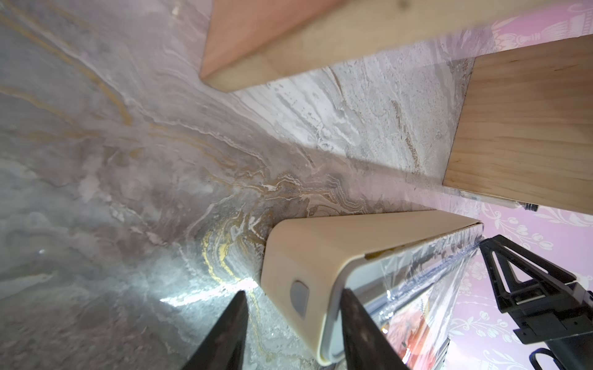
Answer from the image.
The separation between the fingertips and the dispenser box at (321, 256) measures 0.02 meters.
